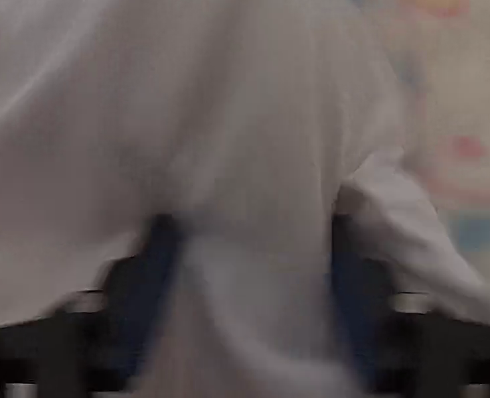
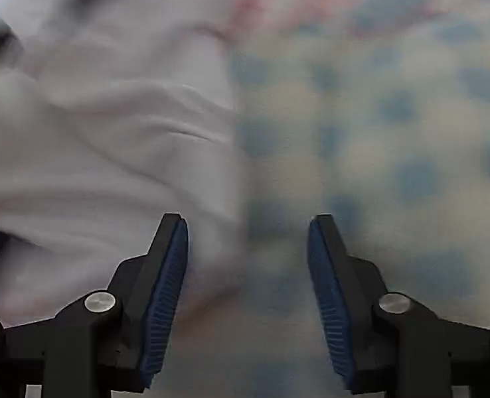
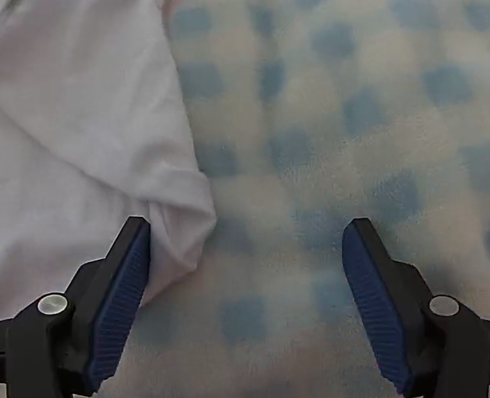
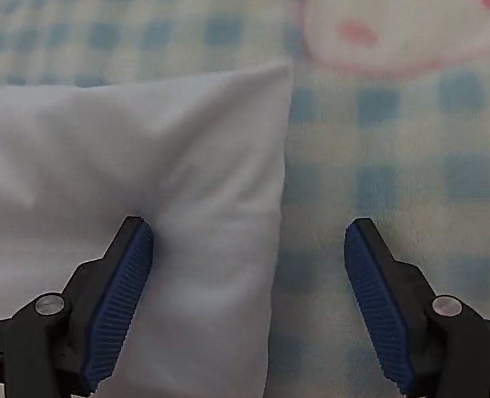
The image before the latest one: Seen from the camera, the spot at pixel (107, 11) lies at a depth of 15.0 centimeters.
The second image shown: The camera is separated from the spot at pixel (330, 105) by 14.5 centimeters.
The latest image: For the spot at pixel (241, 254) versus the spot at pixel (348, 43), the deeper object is the spot at pixel (348, 43).
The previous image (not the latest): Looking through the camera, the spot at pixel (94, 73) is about 14.5 centimeters away.
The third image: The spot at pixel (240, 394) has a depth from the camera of 11.8 centimeters.
